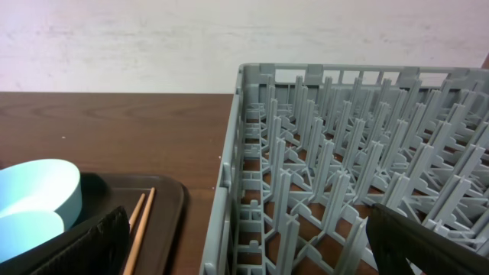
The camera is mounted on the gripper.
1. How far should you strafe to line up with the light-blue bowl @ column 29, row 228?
16.8 cm left
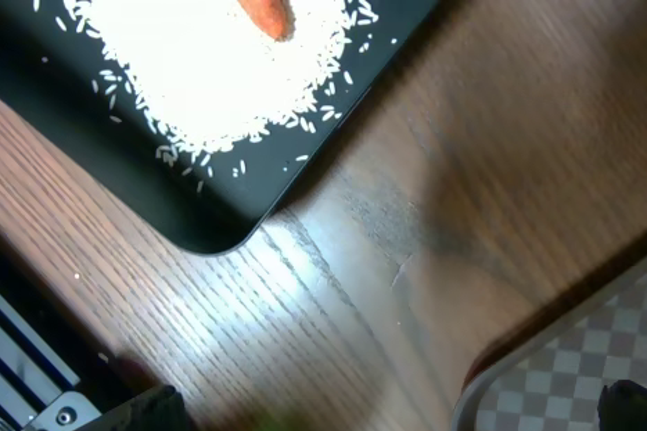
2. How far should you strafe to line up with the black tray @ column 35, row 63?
17.3 cm left
